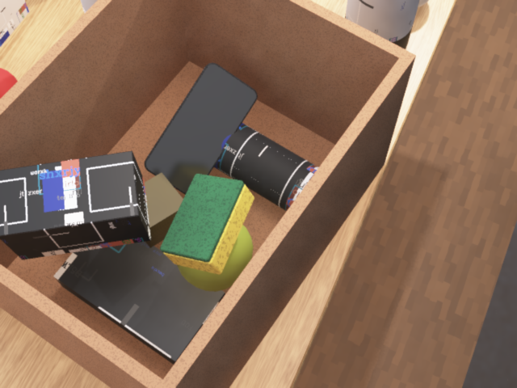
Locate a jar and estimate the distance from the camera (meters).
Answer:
(265, 166), 0.882 meters

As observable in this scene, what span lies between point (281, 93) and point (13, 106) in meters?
0.33

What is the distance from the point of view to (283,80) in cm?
91.8

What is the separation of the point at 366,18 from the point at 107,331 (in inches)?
18.93

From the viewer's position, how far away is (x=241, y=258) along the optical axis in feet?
2.59

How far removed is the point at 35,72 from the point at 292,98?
316 millimetres

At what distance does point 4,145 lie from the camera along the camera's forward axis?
76.0 cm

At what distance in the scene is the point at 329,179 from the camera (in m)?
0.71

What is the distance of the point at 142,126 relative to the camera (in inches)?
38.43

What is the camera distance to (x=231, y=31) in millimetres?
900

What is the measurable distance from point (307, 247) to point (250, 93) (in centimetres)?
20.7

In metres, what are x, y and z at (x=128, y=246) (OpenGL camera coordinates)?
(-0.144, -0.057, -0.858)

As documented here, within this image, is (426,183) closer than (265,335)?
No

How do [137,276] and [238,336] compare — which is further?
[137,276]

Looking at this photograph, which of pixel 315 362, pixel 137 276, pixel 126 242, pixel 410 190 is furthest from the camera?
pixel 410 190

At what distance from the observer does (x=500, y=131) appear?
181.7 centimetres

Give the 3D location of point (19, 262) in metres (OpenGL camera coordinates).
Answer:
(-0.274, -0.078, -0.896)

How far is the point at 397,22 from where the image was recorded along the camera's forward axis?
0.95m

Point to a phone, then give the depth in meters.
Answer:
[201,127], 0.890 meters
